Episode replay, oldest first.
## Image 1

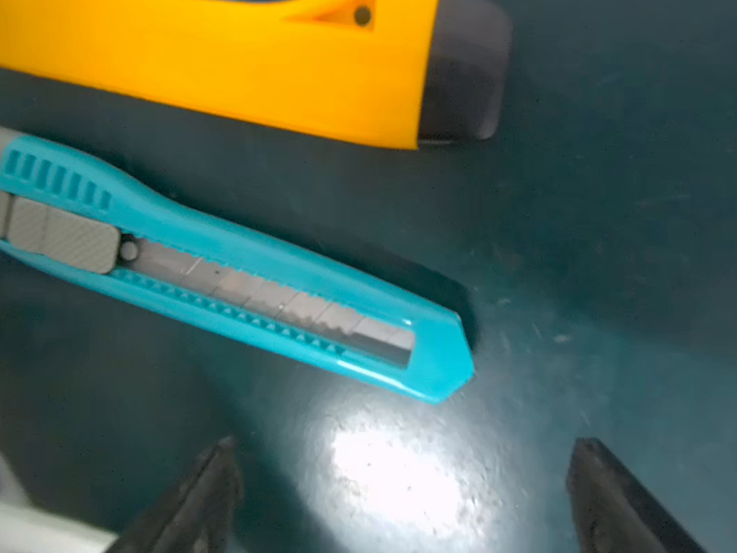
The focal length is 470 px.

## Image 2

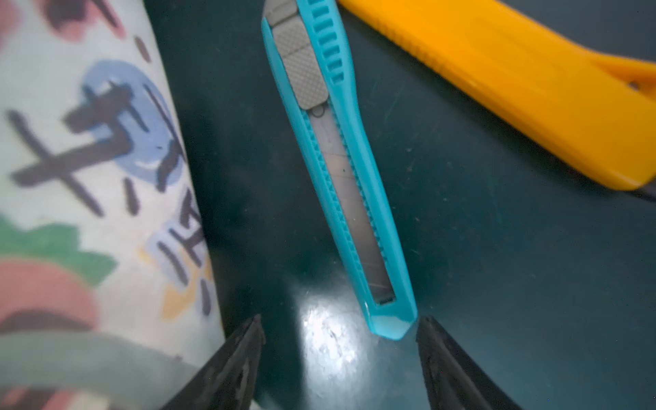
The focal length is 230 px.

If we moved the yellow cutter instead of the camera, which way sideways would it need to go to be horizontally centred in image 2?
left

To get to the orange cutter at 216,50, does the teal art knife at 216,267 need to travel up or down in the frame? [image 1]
up

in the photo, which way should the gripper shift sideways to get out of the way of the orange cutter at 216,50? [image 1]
right

